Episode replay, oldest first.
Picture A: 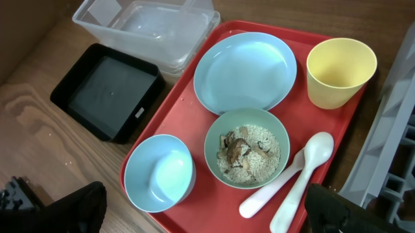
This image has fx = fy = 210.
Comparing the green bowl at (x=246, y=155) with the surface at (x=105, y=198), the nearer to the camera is the surface at (x=105, y=198).
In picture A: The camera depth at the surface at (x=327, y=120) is 318 millimeters.
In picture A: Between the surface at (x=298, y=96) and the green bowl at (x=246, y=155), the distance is 135 millimeters.
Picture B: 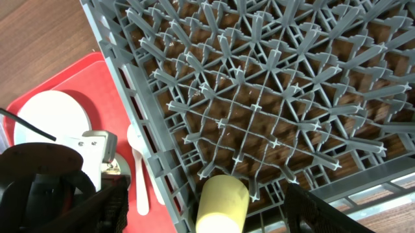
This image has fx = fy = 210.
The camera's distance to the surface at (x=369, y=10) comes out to 303 millimeters.
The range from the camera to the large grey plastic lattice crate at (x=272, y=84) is 350 millimeters.
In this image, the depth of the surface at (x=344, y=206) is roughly 268 millimeters.
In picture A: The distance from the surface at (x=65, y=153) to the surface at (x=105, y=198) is 465 millimeters.
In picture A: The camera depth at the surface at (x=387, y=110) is 248 millimeters.
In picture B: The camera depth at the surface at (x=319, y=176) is 322 millimeters.
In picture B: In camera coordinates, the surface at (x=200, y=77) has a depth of 371 millimeters.
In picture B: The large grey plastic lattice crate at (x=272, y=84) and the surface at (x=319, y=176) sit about 162 millimeters from each other.
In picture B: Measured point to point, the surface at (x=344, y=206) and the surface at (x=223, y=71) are 261 millimeters apart.
